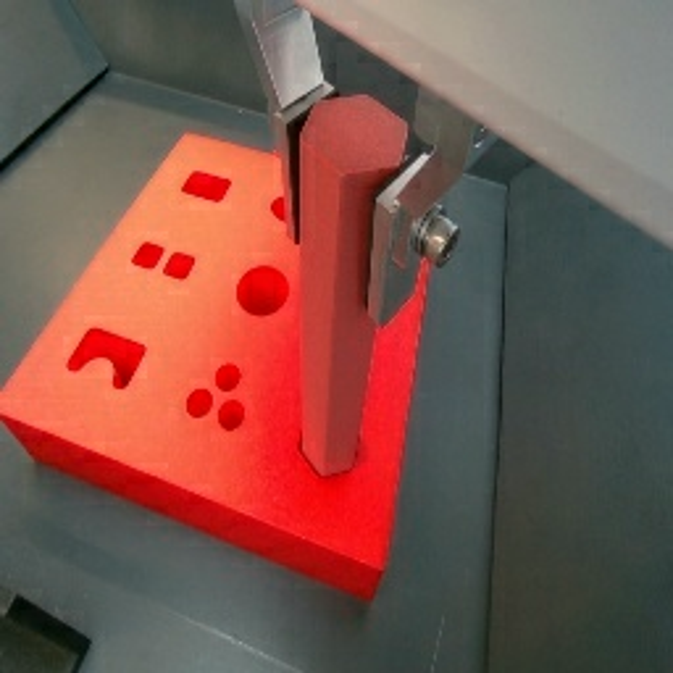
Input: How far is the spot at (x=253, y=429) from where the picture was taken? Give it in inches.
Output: 9.2 in
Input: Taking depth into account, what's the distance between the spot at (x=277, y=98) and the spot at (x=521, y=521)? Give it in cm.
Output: 22.8 cm
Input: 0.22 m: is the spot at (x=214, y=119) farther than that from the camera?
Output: yes
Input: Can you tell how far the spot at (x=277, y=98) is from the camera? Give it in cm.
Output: 13.4 cm
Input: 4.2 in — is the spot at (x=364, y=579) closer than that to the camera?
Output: no
